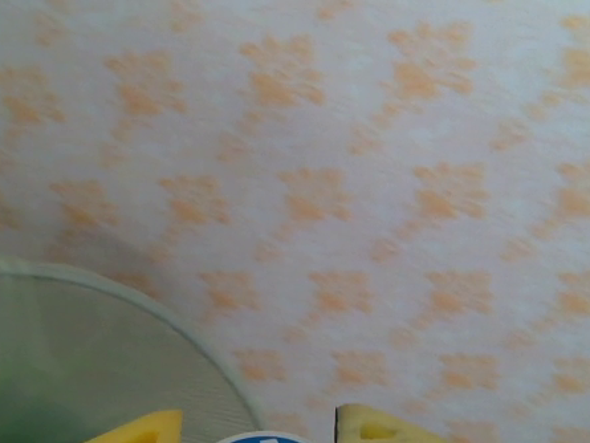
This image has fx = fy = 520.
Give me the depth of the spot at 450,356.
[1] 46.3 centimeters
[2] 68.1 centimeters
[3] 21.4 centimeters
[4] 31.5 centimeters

1

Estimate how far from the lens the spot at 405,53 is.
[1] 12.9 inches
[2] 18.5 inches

1

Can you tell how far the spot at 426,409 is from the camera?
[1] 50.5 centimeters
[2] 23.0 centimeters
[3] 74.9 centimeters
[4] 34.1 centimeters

1

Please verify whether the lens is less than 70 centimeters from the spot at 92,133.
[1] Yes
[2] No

1

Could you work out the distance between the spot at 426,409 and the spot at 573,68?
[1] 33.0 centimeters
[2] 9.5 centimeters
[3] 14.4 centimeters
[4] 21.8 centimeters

1

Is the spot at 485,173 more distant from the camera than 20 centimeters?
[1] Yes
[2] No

1

